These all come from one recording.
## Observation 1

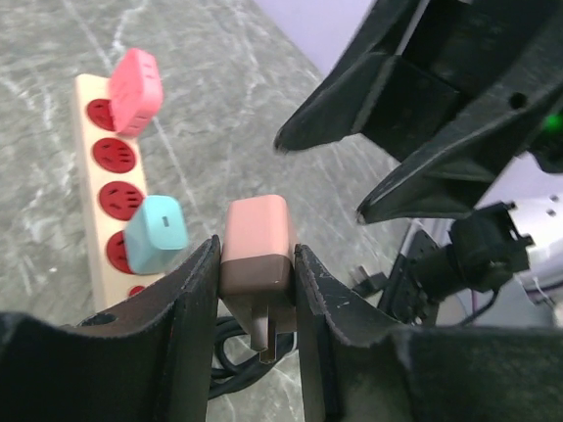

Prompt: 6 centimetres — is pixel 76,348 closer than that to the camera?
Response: yep

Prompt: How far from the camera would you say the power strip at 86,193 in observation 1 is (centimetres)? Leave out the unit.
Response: 30.0

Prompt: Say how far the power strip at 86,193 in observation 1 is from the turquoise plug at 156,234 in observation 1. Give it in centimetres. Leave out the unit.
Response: 9.0

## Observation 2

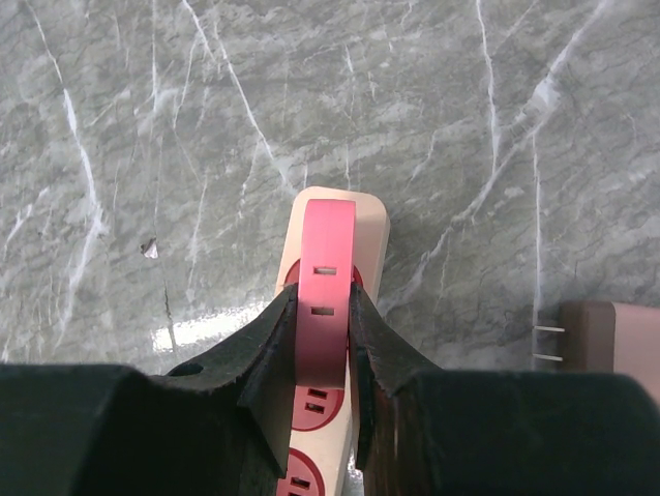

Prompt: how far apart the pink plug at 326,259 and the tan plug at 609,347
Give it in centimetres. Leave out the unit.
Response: 12.7

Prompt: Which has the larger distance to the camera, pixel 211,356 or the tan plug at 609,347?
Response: tan plug at 609,347

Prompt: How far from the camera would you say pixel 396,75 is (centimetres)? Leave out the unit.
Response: 22.4

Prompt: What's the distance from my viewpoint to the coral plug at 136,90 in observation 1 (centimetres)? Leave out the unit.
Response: 30.4

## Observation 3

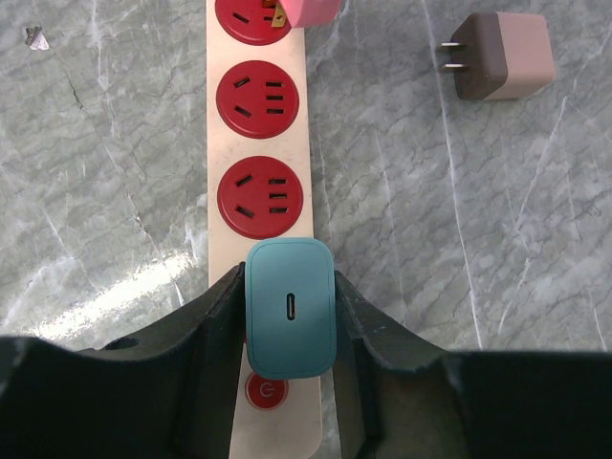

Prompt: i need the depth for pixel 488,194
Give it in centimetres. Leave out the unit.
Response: 21.3

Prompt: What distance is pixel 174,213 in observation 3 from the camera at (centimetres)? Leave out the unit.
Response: 18.4

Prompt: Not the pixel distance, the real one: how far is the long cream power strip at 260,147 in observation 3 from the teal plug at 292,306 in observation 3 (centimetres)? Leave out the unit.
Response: 7.5

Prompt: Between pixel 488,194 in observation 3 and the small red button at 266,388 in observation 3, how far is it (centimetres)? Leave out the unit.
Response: 15.9

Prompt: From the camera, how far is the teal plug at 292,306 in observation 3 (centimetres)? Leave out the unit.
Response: 12.6

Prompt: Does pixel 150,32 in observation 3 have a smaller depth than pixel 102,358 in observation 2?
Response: yep

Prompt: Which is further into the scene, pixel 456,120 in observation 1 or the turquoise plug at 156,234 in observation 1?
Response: turquoise plug at 156,234 in observation 1

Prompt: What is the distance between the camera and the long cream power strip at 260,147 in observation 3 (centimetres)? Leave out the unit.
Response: 16.5

